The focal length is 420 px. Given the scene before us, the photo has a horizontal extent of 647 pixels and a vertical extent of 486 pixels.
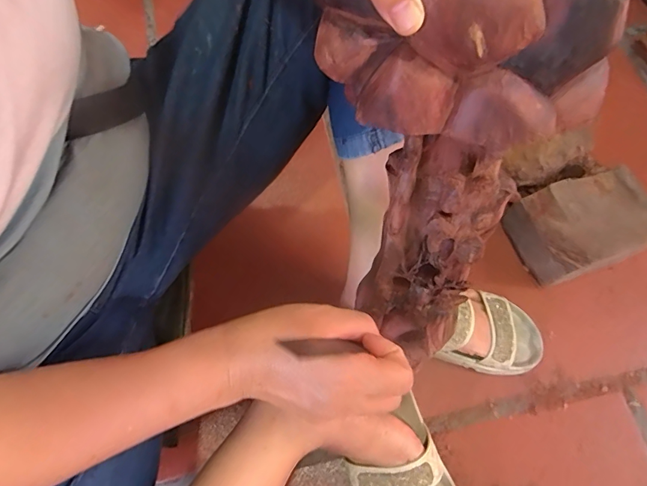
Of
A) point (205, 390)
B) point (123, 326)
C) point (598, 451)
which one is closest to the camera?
point (205, 390)

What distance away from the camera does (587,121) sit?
0.799 feet

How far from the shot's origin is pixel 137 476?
13.32 inches

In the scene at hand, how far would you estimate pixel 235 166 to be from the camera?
373 mm

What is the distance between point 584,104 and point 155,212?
307 mm

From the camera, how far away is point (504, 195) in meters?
0.252

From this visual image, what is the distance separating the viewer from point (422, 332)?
1.200 ft

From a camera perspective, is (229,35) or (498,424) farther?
(498,424)

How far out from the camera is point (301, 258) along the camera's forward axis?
55.6 centimetres

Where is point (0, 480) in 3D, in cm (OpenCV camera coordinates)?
(-16.7, 12.2, 22.5)

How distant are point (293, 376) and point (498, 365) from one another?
0.313 meters

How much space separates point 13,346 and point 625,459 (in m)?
0.599

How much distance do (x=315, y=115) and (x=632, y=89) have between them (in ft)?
1.818

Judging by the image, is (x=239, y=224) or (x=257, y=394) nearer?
(x=257, y=394)

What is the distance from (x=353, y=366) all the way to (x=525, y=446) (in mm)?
345

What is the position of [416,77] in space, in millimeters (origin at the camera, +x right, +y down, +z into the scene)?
(49, -87, 217)

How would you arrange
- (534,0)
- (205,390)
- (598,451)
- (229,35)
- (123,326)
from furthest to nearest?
(598,451), (123,326), (229,35), (205,390), (534,0)

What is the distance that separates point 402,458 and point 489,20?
1.245 ft

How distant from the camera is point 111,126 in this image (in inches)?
11.91

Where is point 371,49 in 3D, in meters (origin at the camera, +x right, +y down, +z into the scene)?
(0.026, -0.103, 0.220)

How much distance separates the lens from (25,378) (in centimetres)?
25.8

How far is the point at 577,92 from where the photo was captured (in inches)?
9.18

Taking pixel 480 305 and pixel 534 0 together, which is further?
pixel 480 305
